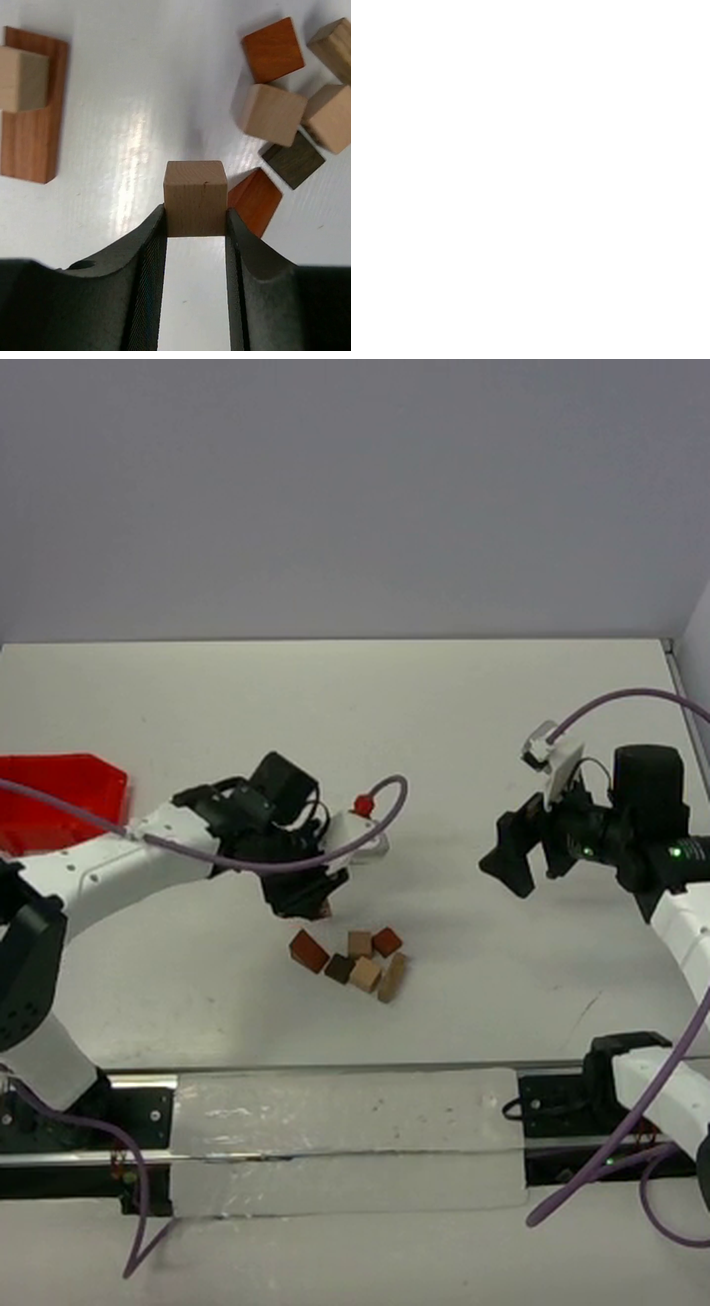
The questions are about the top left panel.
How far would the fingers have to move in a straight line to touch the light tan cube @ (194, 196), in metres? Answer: Around 0.023 m to the light tan cube @ (194, 196).
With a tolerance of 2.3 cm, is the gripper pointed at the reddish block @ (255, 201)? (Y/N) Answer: N.
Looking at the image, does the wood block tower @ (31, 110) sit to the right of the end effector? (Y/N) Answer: N.
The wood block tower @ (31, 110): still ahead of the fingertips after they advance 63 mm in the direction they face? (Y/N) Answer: N.
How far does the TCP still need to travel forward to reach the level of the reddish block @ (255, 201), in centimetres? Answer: The reddish block @ (255, 201): 2.8 cm.
